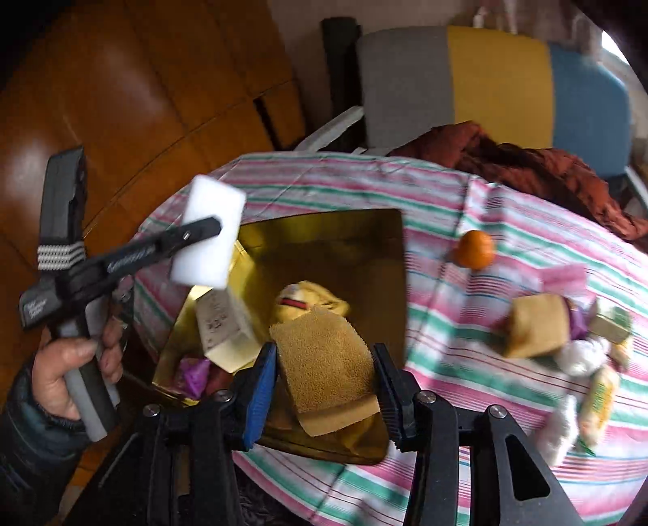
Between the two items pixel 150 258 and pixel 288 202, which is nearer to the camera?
pixel 150 258

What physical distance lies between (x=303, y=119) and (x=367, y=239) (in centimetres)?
125.7

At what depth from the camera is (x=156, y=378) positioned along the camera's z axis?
23.9cm

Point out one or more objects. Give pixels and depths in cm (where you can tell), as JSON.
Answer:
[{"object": "pink packet", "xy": [565, 276]}, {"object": "rust garment", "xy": [527, 161]}, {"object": "tan sponge", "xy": [328, 364], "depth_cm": 11.1}, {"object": "white block", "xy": [214, 259]}, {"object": "striped chair", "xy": [498, 84]}, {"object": "white carton", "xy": [227, 324], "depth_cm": 25.0}]

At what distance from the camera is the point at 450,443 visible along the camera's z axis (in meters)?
0.052

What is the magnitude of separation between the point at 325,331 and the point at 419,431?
7.2 centimetres

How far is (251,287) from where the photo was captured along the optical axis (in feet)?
1.162

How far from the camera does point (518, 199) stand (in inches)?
12.24

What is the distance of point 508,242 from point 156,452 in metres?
0.390

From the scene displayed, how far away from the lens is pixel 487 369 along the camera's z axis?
194 millimetres

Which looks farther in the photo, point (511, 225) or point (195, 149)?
point (195, 149)

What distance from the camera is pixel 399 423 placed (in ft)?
0.221

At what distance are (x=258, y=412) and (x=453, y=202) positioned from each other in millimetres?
386

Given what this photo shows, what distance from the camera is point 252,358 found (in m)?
0.268

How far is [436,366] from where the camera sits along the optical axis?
22.2 centimetres

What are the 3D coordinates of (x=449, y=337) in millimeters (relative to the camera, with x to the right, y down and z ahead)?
(134, 57, 236)

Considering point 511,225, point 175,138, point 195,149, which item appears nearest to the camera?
point 511,225

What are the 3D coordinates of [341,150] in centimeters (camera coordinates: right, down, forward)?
(8.7, -62.6, 105.0)
